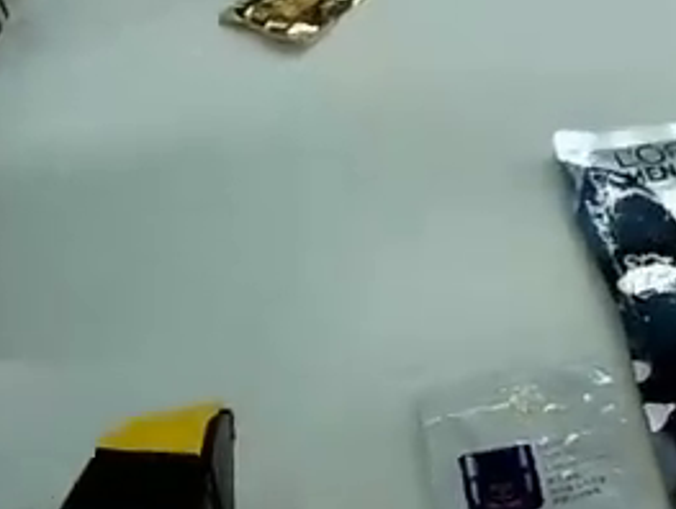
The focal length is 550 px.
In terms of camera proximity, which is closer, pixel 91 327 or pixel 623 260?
pixel 623 260

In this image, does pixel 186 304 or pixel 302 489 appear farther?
pixel 186 304

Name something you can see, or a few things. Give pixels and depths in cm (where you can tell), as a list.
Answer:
- gold sachet (294, 1): 26.9 cm
- white table (327, 222): 20.7 cm
- small clear sachet (533, 469)

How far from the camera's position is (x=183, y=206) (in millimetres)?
222

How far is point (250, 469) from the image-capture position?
0.171 meters

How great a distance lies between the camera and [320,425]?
17.4 centimetres

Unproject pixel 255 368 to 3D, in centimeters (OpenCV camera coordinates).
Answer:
(-3.0, 3.9, 18.6)

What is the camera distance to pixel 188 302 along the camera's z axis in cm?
20.2

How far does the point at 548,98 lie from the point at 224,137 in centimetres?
14.4

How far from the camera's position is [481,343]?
0.176 m

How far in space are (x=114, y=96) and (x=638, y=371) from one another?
0.880ft

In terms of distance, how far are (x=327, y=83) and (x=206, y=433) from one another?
0.584 feet

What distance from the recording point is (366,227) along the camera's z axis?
0.203 metres

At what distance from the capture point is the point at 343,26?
0.256m

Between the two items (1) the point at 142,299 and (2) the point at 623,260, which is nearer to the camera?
(2) the point at 623,260

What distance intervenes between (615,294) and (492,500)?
3.23 inches

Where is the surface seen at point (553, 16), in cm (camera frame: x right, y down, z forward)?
(10.5, -12.1, 24.0)

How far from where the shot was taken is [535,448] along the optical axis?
15.7cm
